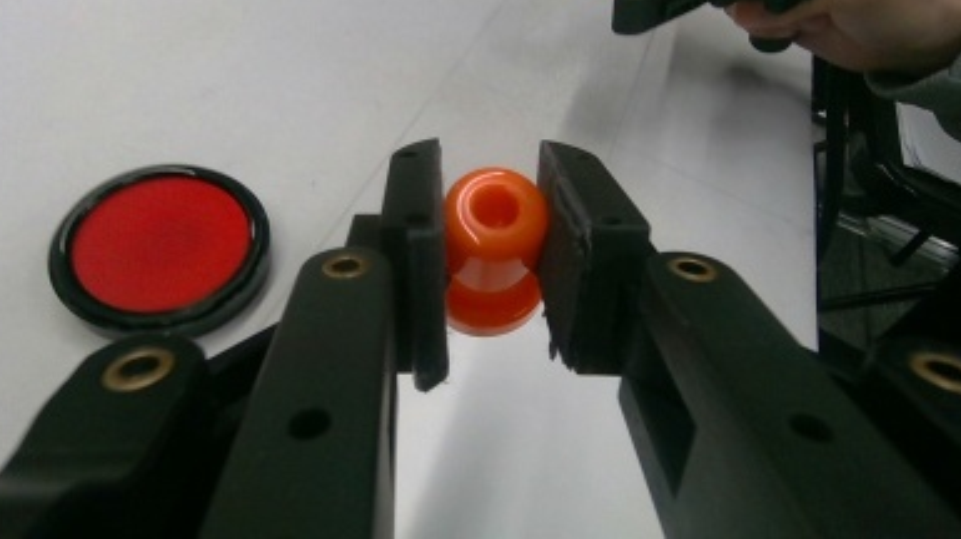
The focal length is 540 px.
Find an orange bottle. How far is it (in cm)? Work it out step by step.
Location: (492, 203)
Endpoints: (495, 168), (495, 333)
Apparent span = 333 − 168 = 165 px
Actual span ≈ 3.1 cm
Distance from the camera = focal length × actual span ÷ apparent span = 540 × 3.1 ÷ 165 = 10.1 cm
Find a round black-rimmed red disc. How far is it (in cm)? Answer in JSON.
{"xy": [158, 245], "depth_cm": 18.2}
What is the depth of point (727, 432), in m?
0.05
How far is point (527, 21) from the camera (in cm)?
32.7
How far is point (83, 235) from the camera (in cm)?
17.9
